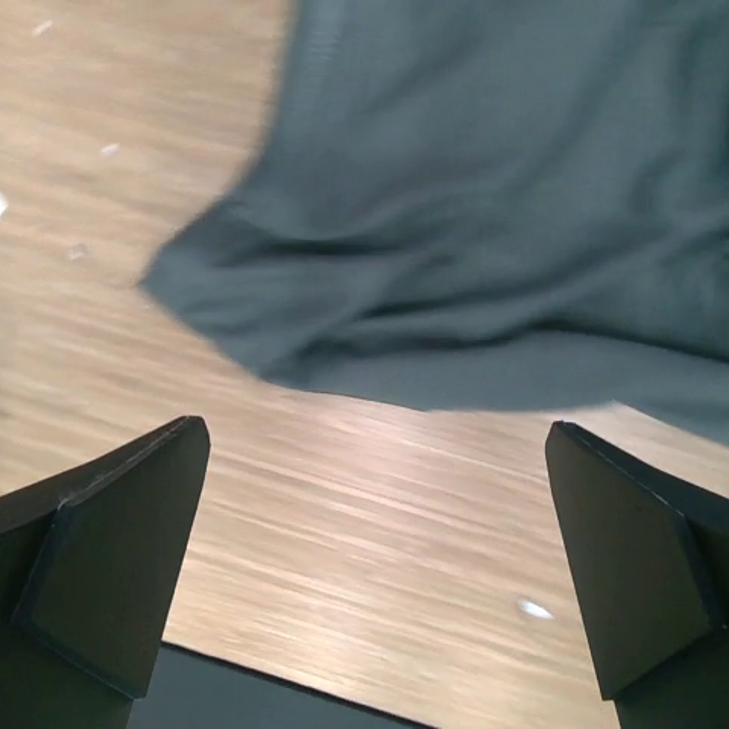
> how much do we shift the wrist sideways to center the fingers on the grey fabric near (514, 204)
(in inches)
2.4 in to the right, roughly.
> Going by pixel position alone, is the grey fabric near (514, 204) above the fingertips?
Yes.
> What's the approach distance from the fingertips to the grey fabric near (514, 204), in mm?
141 mm.
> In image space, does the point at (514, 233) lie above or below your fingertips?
The point at (514, 233) appears above the fingertips in the camera image.
